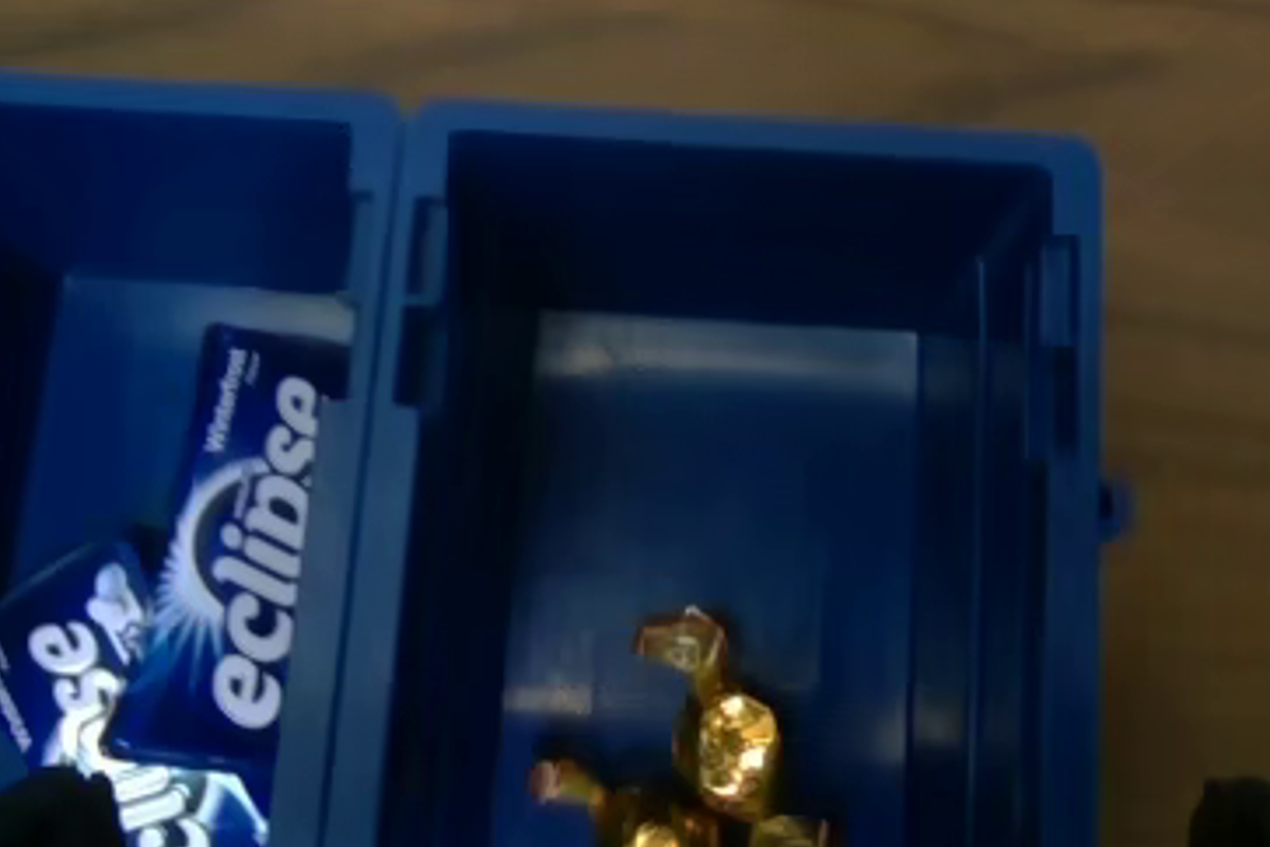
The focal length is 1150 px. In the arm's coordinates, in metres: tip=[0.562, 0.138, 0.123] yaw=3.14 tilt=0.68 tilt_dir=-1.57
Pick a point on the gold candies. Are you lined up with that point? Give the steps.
Gold candies: pixel (673, 834)
Where the gripper would land if it went straight down: (669, 707)
Gap right in the image ≈ 0.001 m
Gap up in the image ≈ -0.021 m
Image right, in the arm's axes = (cos(yaw), sin(yaw)) = (cos(3.14), sin(3.14)) = (-1.000, 0.002)
Image up, in the arm's axes = (-sin(yaw), cos(yaw)) = (-0.002, -1.000)
Move = gap right · image right + gap up · image up = 0.001 · (-1.000, 0.002) + (-0.021) · (-0.002, -1.000) = (-0.001, 0.021) m
Target = tip + move = (0.562, 0.138) + (-0.001, 0.021) = (0.561, 0.159) m
Length of the move = √((-0.001)² + 0.021²) = 0.021 m
Lined up (within 0.02 m)? 0.021 ≥ 0.02, so no
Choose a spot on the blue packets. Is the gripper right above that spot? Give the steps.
Blue packets: pixel (183, 659)
Where the gripper would land if it went straight down: (669, 707)
Gap right in the image ≈ -0.079 m
Gap up in the image ≈ 0.007 m
Image right, in the arm's axes = (cos(yaw), sin(yaw)) = (cos(3.14), sin(3.14)) = (-1.000, 0.002)
Image up, in the arm's axes = (-sin(yaw), cos(yaw)) = (-0.002, -1.000)
Move = gap right · image right + gap up · image up = -0.079 · (-1.000, 0.002) + 0.007 · (-0.002, -1.000) = (0.079, -0.007) m
Target = tip + move = (0.562, 0.138) + (0.079, -0.007) = (0.641, 0.131) m
Length of the move = √(0.079² + (-0.007)²) = 0.079 m
Lined up (within 0.02 m)? 0.079 ≥ 0.02, so no
